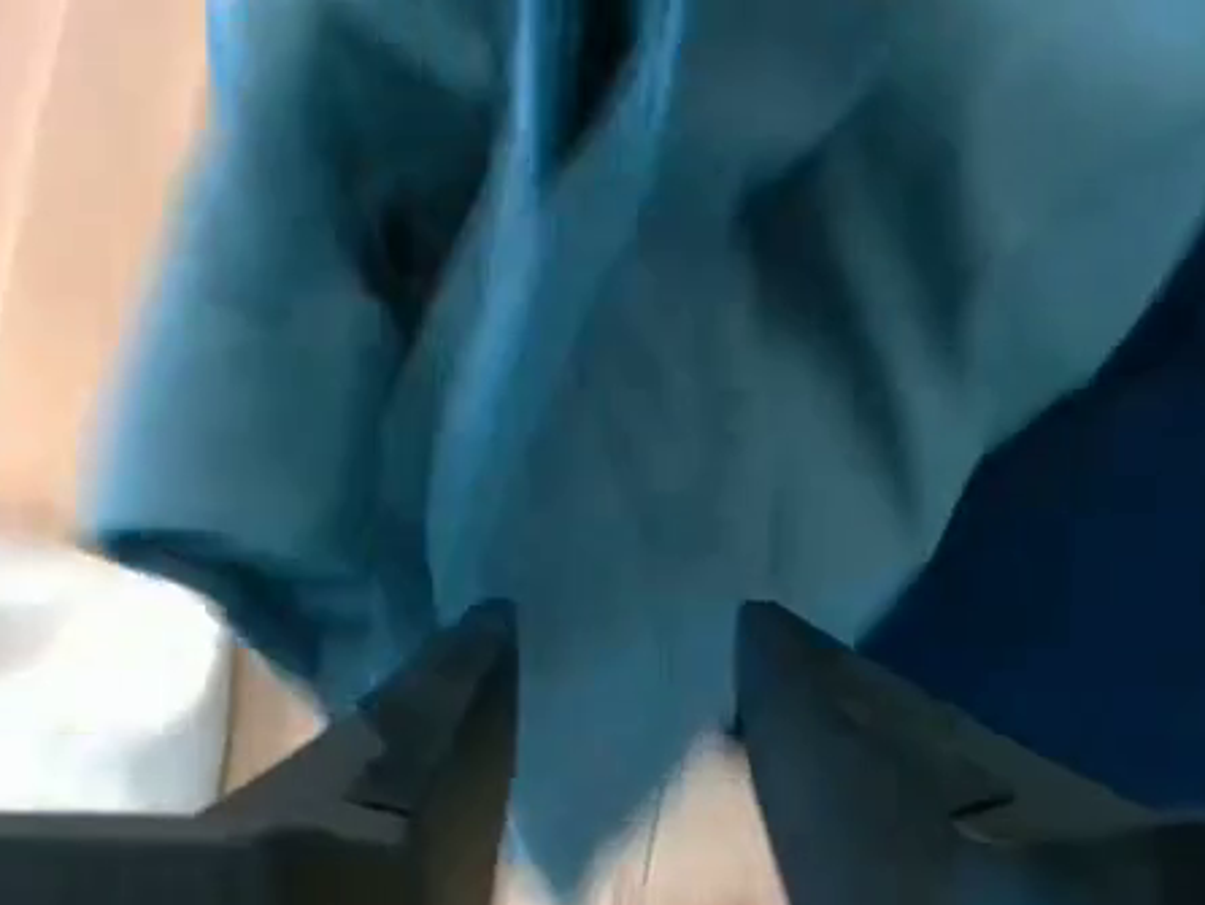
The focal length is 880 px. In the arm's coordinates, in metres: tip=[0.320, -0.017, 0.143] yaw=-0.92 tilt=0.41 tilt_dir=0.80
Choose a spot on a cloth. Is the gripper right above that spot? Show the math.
Cloth: at (1155, 611)
Where the gripper would land: (628, 588)
Offset right in the picture ≈ 0.143 m
Offset up in the picture ≈ -0.007 m
Picture right, in the arm's axes = (cos(yaw), sin(yaw)) = (cos(-0.92), sin(-0.92)) = (0.606, -0.796)
Picture up, in the arm's axes = (-sin(yaw), cos(yaw)) = (0.796, 0.606)
Move = offset right · picture right + offset up · picture up = 0.143 · (0.606, -0.796) + (-0.007) · (0.796, 0.606) = (0.081, -0.118) m
Target = tip + move = (0.320, -0.017) + (0.081, -0.118) = (0.401, -0.135) m
Distance to move = √(0.081² + (-0.118)²) = 0.143 m
Lined up (within 0.02 m)? 0.143 ≥ 0.02, so no
